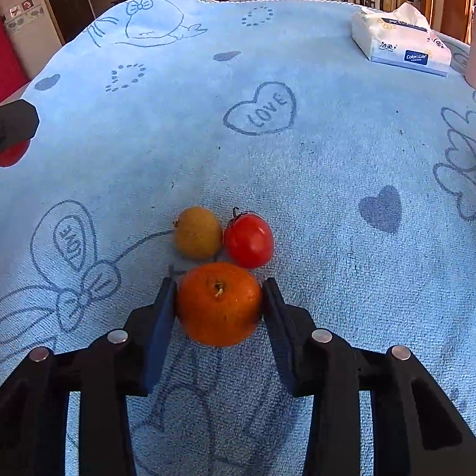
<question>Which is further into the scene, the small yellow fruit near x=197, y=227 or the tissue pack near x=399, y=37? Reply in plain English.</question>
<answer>That would be the tissue pack.</answer>
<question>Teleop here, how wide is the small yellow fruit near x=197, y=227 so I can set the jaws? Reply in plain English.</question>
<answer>About 0.025 m across.</answer>
